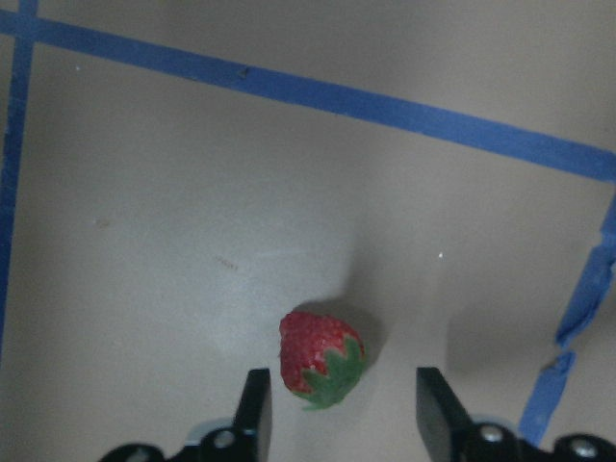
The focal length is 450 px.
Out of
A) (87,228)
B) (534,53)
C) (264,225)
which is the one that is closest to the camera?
(534,53)

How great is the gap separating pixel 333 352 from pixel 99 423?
0.436 feet

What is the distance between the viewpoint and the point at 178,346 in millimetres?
194

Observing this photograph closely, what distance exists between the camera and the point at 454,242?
0.523 feet

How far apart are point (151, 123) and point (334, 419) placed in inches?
5.56

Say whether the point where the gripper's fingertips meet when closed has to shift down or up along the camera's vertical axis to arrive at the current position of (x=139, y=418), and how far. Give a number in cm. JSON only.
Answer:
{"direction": "down", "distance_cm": 2.8}

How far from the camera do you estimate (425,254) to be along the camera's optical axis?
0.16 meters

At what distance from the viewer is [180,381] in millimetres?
197

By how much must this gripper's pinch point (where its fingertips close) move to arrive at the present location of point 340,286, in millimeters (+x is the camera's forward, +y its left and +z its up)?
(12, 0, 37)

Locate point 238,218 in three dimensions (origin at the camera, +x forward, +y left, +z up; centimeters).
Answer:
(17.8, 2.8, 0.6)

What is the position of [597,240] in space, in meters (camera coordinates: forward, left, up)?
(0.148, -0.096, -0.003)

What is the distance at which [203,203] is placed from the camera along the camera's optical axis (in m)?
0.18

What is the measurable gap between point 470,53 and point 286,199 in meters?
0.08

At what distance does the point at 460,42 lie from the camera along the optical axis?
0.15m

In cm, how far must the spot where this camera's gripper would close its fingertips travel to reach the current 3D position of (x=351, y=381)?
0.9

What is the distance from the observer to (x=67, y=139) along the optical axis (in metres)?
0.19

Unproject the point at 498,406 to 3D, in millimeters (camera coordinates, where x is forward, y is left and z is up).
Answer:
(165, -70, -65)

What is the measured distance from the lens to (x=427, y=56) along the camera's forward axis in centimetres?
15.2

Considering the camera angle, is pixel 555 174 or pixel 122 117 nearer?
pixel 555 174

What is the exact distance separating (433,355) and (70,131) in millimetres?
175

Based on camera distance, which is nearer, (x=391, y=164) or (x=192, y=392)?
(x=391, y=164)

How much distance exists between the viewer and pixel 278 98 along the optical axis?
0.546 feet

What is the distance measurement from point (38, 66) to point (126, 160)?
0.185 feet

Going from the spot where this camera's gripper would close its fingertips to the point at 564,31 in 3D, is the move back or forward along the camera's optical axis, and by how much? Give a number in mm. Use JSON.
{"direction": "back", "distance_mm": 20}

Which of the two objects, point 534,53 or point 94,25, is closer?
point 534,53

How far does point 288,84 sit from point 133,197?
3.18 inches

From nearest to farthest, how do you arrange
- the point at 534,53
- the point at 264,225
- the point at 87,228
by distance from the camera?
the point at 534,53 < the point at 264,225 < the point at 87,228
